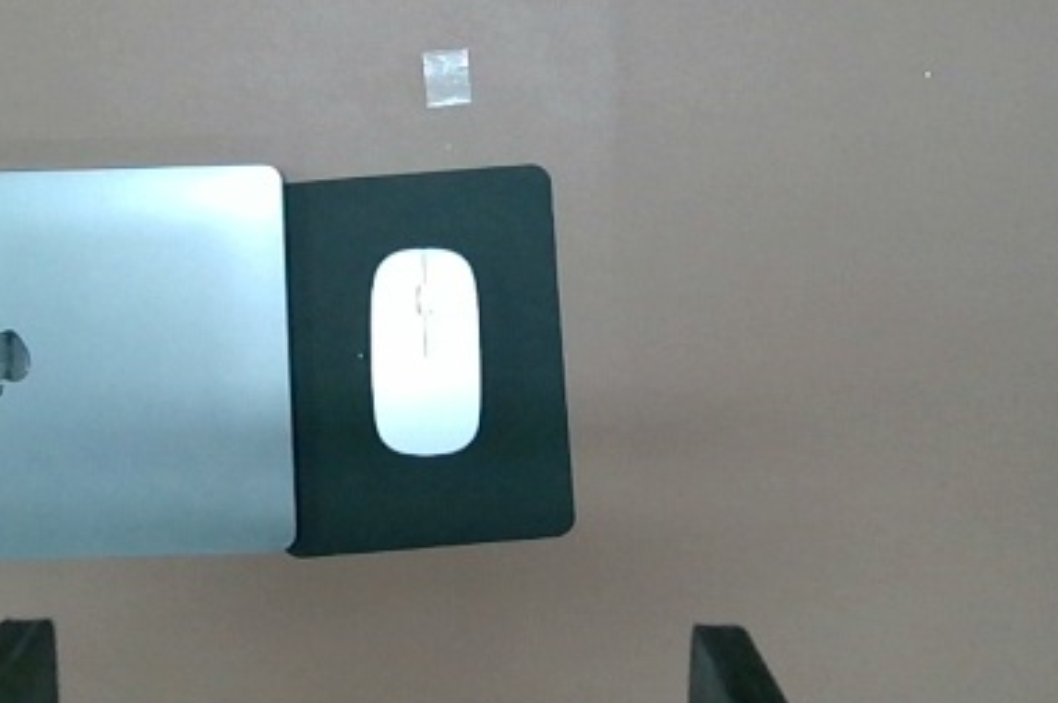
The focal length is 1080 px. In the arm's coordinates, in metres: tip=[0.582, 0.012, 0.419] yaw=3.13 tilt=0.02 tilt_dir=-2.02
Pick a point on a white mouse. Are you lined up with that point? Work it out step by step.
White mouse: at (425, 289)
Going straight down, the gripper lands at: (420, 303)
Offset right in the image ≈ 0.002 m
Offset up in the image ≈ 0.008 m
Image right, in the arm's axes = (cos(yaw), sin(yaw)) = (cos(3.13), sin(3.13)) = (-1.000, 0.012)
Image up, in the arm's axes = (-sin(yaw), cos(yaw)) = (-0.012, -1.000)
Move = offset right × image right + offset up × image up = 0.002 × (-1.000, 0.012) + 0.008 × (-0.012, -1.000) = (-0.002, -0.008) m
Goal = tip + move = (0.582, 0.012) + (-0.002, -0.008) = (0.580, 0.004) m
Distance to move = √((-0.002)² + (-0.008)²) = 0.008 m
Lined up (within 0.02 m)? 0.008 < 0.02, so yes
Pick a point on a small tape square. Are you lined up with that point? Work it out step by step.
Small tape square: at (450, 65)
Going straight down, the gripper lands at: (420, 303)
Offset right in the image ≈ 0.019 m
Offset up in the image ≈ 0.129 m
Image right, in the arm's axes = (cos(yaw), sin(yaw)) = (cos(3.13), sin(3.13)) = (-1.000, 0.012)
Image up, in the arm's axes = (-sin(yaw), cos(yaw)) = (-0.012, -1.000)
Move = offset right × image right + offset up × image up = 0.019 × (-1.000, 0.012) + 0.129 × (-0.012, -1.000) = (-0.021, -0.129) m
Goal = tip + move = (0.582, 0.012) + (-0.021, -0.129) = (0.561, -0.117) m
Distance to move = √((-0.021)² + (-0.129)²) = 0.131 m
Lined up (within 0.02 m)? 0.131 ≥ 0.02, so no
